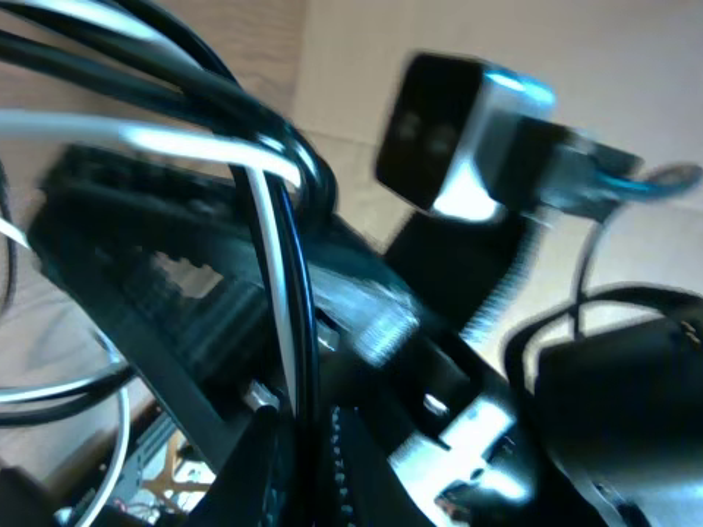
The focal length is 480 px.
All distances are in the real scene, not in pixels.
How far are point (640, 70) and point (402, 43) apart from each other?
347mm

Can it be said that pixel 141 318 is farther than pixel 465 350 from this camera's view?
No

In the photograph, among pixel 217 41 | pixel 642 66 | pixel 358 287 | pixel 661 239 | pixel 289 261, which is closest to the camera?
pixel 289 261

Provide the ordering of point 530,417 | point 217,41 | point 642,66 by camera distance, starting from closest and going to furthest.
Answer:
point 530,417 < point 217,41 < point 642,66

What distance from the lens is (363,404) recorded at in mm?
119

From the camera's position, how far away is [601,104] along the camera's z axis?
2.444 feet

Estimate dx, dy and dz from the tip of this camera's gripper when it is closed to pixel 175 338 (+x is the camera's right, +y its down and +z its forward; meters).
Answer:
(-0.030, -0.017, 0.010)

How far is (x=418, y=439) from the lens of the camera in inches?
4.40

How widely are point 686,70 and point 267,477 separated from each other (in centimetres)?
86.0

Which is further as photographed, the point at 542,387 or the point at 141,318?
the point at 542,387

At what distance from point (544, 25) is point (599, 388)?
2.356 feet

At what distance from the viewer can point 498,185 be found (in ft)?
0.421

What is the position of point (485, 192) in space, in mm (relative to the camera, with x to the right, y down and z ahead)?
(35, -19, 129)

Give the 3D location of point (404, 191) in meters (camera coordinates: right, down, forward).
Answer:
(0.015, -0.022, 0.144)

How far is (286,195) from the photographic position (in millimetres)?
90

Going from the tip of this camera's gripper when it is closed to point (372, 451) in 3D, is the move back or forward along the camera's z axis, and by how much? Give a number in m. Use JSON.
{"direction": "back", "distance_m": 0.021}

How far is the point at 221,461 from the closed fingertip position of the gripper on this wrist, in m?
0.029

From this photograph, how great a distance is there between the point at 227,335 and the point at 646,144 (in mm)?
821

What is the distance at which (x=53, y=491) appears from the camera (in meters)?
0.423

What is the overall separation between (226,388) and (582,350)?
4.72 inches

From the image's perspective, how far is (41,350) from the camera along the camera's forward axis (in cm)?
36.3

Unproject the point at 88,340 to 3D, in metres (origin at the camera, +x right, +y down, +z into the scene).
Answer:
(-0.245, 0.072, 0.421)

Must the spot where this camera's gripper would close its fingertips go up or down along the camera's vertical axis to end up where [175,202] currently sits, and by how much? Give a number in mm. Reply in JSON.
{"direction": "up", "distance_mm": 48}

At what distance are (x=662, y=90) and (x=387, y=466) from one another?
33.01 inches

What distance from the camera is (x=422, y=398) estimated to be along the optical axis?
0.116 metres

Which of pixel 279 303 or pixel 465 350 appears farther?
pixel 465 350

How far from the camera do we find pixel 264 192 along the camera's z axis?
0.289 feet
